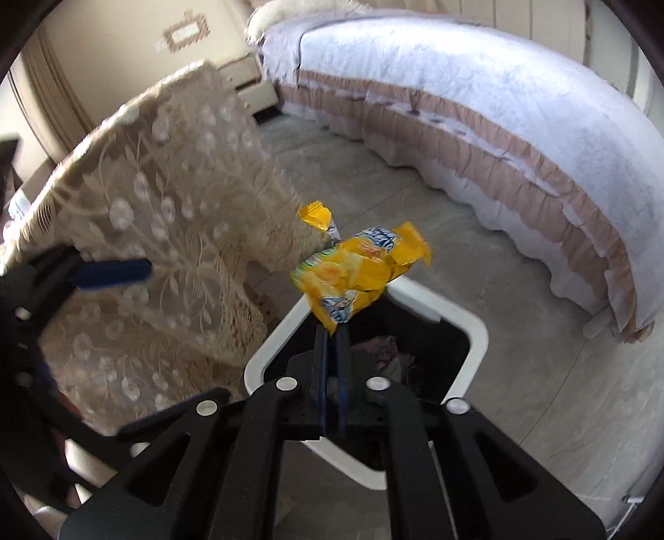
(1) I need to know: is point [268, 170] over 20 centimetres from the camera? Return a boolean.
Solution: True
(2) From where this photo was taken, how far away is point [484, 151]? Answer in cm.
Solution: 45.3 centimetres
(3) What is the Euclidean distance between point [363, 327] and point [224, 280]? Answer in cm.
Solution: 26.1 centimetres
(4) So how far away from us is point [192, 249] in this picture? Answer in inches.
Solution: 9.0 inches
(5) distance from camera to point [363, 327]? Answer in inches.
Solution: 17.5 inches
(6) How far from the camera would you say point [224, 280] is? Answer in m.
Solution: 0.279 metres
